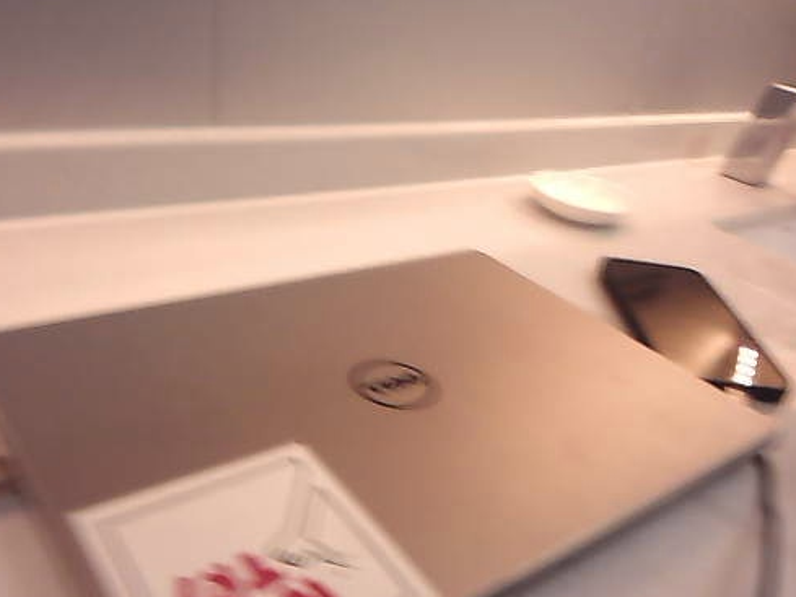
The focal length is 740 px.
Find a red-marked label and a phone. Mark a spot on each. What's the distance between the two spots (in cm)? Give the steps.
Red-marked label: pixel (251, 588), depth ≈ 23.9 cm
Phone: pixel (691, 326), depth ≈ 49.0 cm
Offset in the image plane ≈ 26.2 cm
Depth offset = 49.0 − 23.9 = 25.1 cm
Straight-line distance = √(offset in the image plane² + depth offset²) = √(26.2² + 25.1²) = 36.3 cm
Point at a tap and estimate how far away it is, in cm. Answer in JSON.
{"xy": [782, 121], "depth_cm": 83.7}
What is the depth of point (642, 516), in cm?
30.7
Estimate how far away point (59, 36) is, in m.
0.457
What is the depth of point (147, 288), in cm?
43.7
